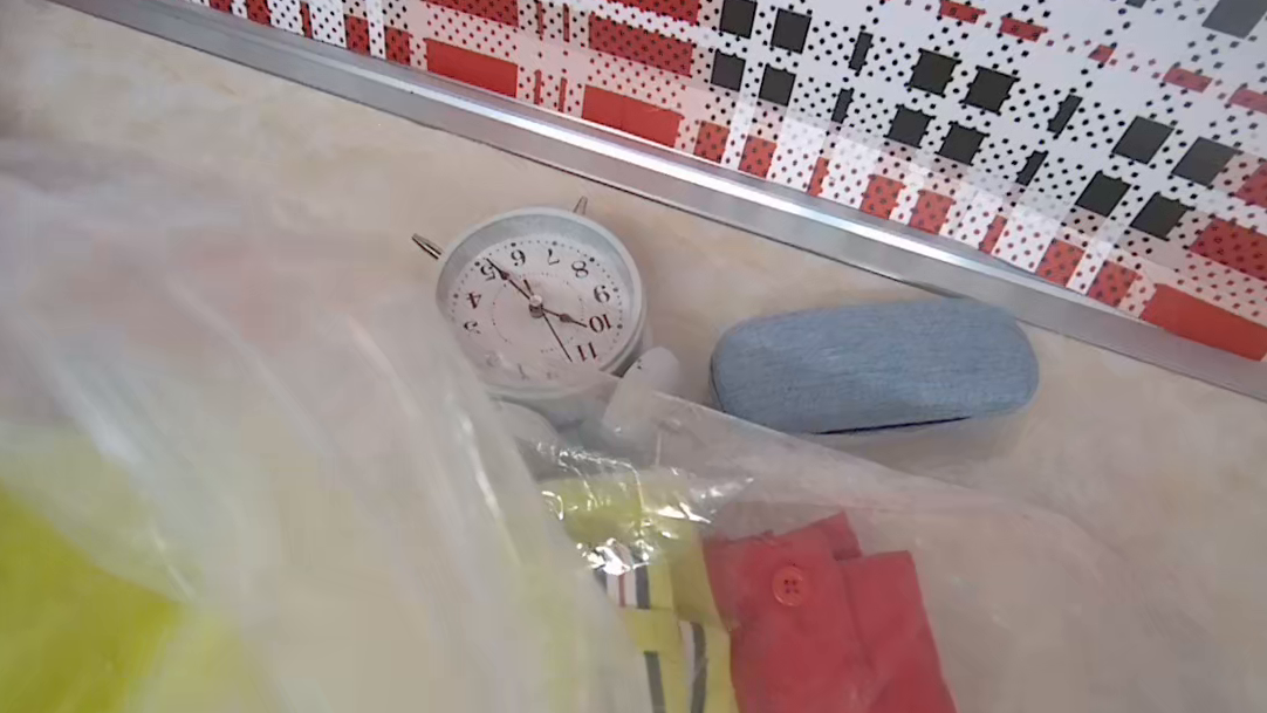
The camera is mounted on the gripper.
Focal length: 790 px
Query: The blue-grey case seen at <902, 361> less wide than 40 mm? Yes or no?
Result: No.
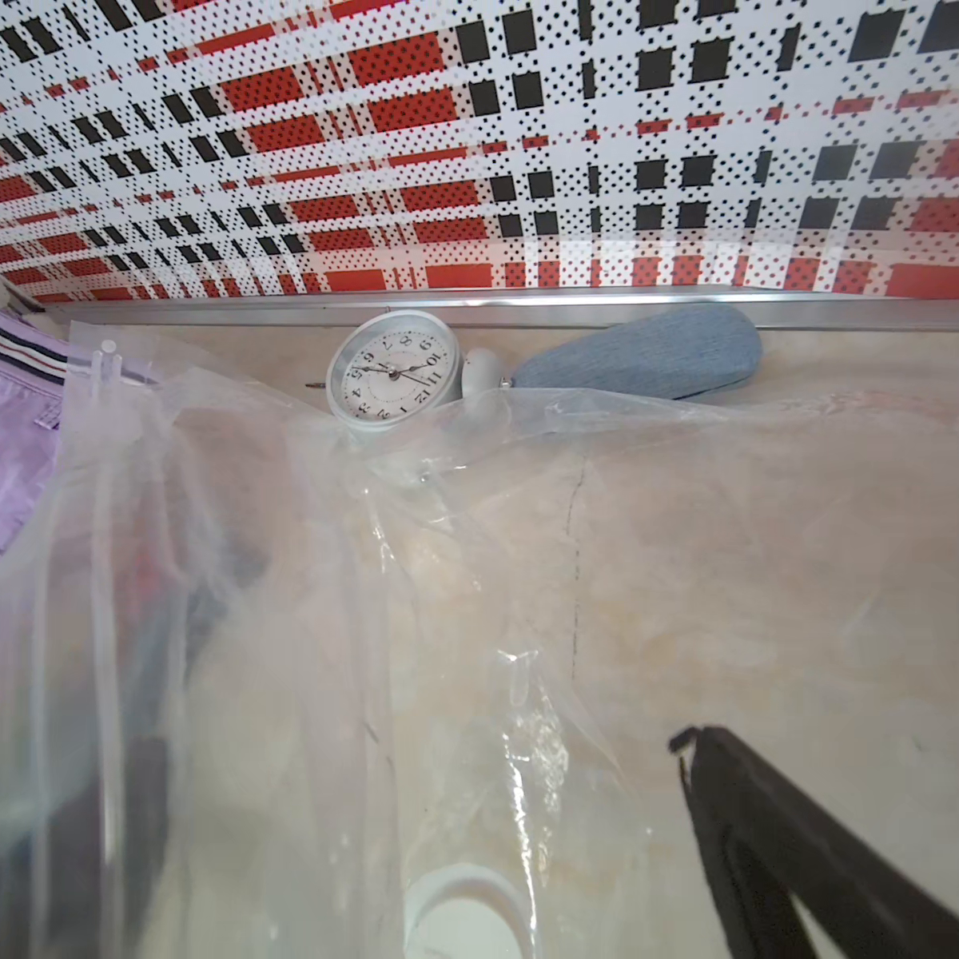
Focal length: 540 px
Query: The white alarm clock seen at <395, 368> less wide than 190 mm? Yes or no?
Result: Yes.
